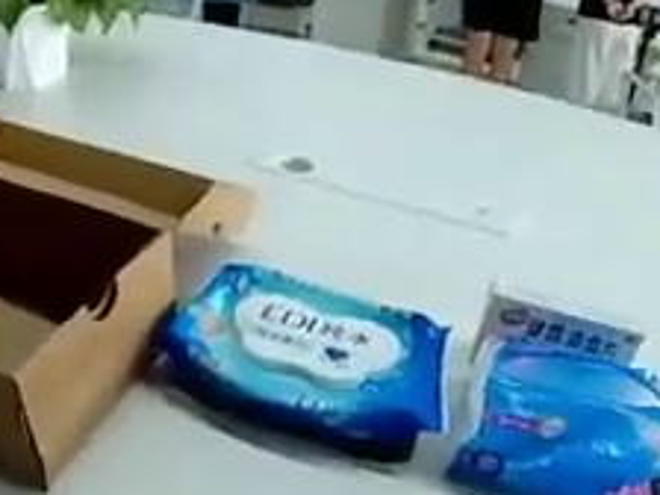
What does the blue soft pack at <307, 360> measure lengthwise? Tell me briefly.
Approximately 6.8 inches.
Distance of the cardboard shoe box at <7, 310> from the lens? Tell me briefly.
The cardboard shoe box at <7, 310> sits about 16.4 inches away.
